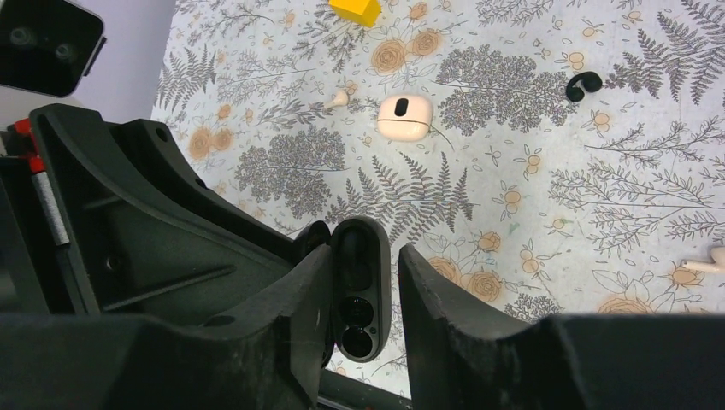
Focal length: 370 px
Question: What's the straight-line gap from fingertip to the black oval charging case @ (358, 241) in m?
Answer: approx. 0.014 m

